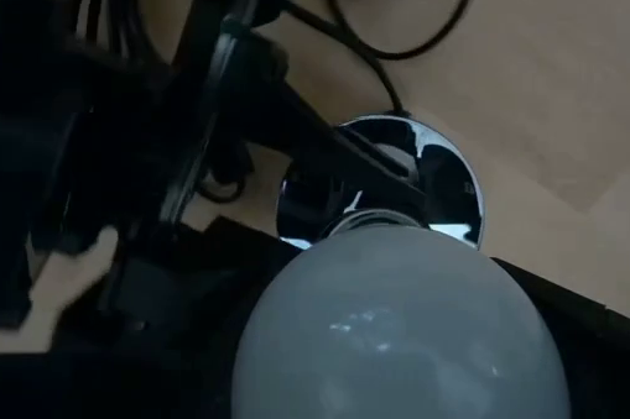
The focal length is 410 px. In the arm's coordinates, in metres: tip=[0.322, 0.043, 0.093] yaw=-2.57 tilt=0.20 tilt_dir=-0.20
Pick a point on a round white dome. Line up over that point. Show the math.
Round white dome: at (395, 331)
Going straight down, the gripper lands at: (380, 267)
Gap right in the picture ≈ 0.005 m
Gap up in the picture ≈ 0.008 m (measured parallel to the ground, though from here the point appears below the landing spot)
Picture right, in the arm's axes = (cos(yaw), sin(yaw)) = (cos(-2.57), sin(-2.57)) = (-0.841, -0.541)
Picture up, in the arm's axes = (-sin(yaw), cos(yaw)) = (0.541, -0.841)
Move = gap right × picture right + gap up × picture up = 0.005 × (-0.841, -0.541) + 0.008 × (0.541, -0.841) = (0.000, -0.009) m
Target = tip + move = (0.322, 0.043) + (0.000, -0.009) = (0.322, 0.034) m
Length of the move = √(0.000² + (-0.009)²) = 0.009 m
Already lined up (within 0.02 m)? 0.009 < 0.02, so yes
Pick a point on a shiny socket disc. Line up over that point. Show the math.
Shiny socket disc: at (456, 202)
Going straight down, the gripper lands at: (380, 267)
Gap right in the picture ≈ 0.031 m
Gap up in the picture ≈ -0.001 m
Picture right, in the arm's axes = (cos(yaw), sin(yaw)) = (cos(-2.57), sin(-2.57)) = (-0.841, -0.541)
Picture up, in the arm's axes = (-sin(yaw), cos(yaw)) = (0.541, -0.841)
Move = gap right × picture right + gap up × picture up = 0.031 × (-0.841, -0.541) + (-0.001) × (0.541, -0.841) = (-0.027, -0.016) m
Target = tip + move = (0.322, 0.043) + (-0.027, -0.016) = (0.295, 0.027) m
Length of the move = √((-0.027)² + (-0.016)²) = 0.031 m
Already lined up (within 0.02 m)? 0.031 ≥ 0.02, so no
